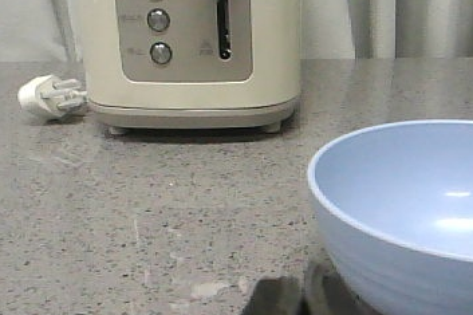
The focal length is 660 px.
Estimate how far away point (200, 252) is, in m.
0.313
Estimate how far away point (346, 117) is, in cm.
50.3
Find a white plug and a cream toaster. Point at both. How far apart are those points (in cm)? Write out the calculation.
White plug: pixel (50, 95), depth ~ 47.4 cm
Cream toaster: pixel (188, 0), depth ~ 40.5 cm
Gap across the image ~ 12.2 cm
Depth gap = 47.4 - 40.5 = 6.9 cm
Straight-line distance = sqrt(gap across the image**2 + depth gap**2) = sqrt(12.2**2 + 6.9**2) = 14.0 cm
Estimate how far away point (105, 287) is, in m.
0.286
